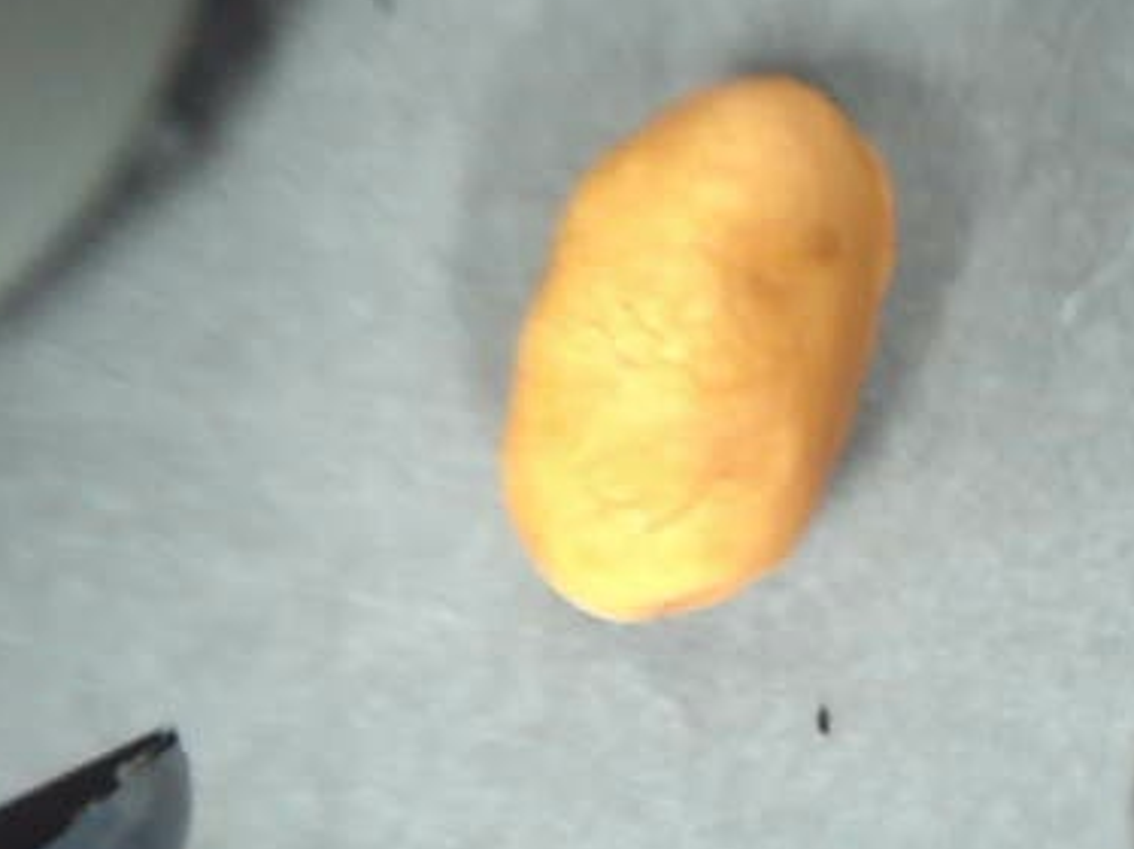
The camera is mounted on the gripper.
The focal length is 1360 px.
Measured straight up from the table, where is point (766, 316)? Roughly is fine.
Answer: About 54 millimeters
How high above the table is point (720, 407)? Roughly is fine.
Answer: About 56 millimeters
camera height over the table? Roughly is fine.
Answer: About 261 millimeters
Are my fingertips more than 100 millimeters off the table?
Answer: Yes
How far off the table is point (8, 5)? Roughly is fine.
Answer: About 68 millimeters
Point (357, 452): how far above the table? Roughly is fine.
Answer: About 0 millimeters
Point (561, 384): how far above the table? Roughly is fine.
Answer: About 54 millimeters
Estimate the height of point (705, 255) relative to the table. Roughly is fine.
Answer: About 55 millimeters
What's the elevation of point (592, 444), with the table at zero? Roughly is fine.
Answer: About 55 millimeters
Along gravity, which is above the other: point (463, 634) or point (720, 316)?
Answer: Point (720, 316)
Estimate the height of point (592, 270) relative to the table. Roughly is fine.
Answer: About 54 millimeters
